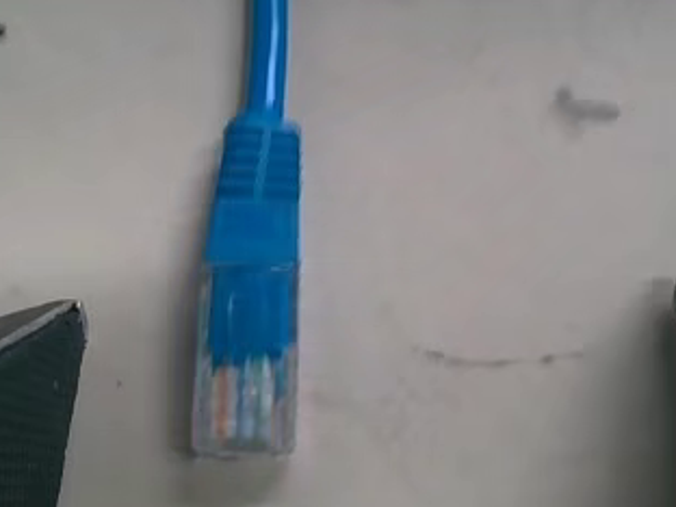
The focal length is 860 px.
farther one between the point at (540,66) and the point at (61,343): the point at (540,66)
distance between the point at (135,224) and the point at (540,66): 5.7 centimeters
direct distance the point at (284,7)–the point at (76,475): 6.3 centimeters
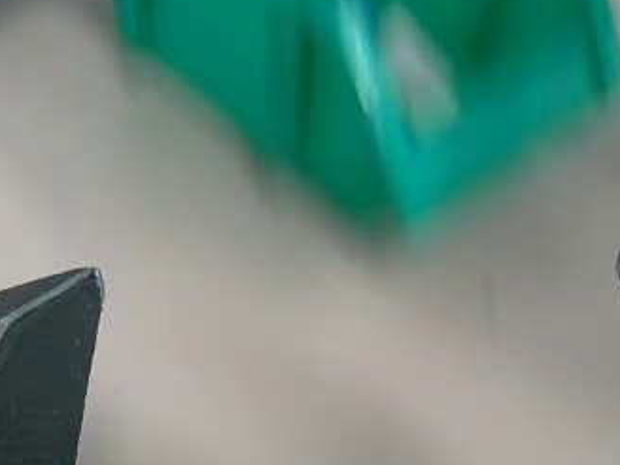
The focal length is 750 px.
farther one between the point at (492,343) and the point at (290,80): the point at (290,80)
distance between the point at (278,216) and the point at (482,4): 11.7 centimeters
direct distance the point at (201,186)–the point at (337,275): 5.2 centimeters
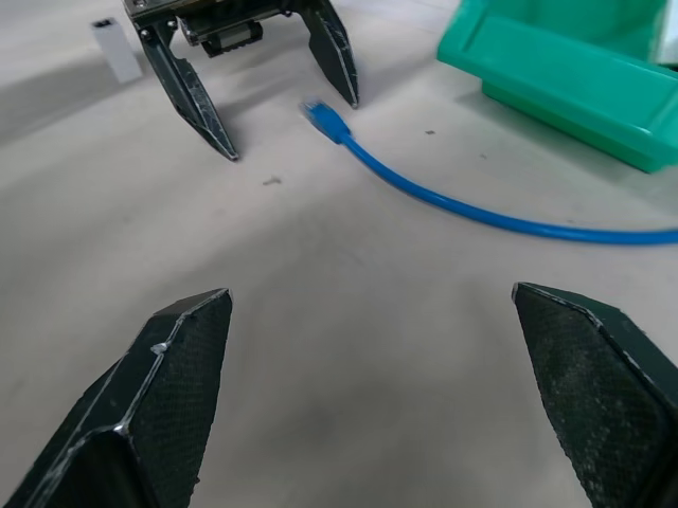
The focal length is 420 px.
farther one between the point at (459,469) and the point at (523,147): the point at (523,147)
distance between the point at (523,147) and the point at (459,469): 13.9 centimeters
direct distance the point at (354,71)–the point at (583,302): 17.1 centimeters
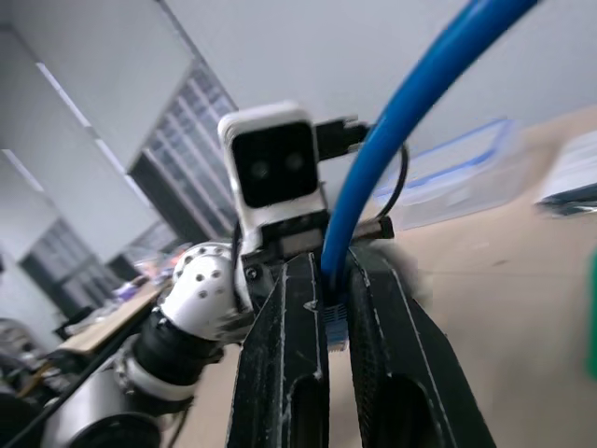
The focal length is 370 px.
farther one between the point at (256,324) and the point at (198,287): the point at (198,287)
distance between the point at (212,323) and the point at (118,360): 7.9 centimeters
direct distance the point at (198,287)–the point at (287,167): 11.2 centimeters
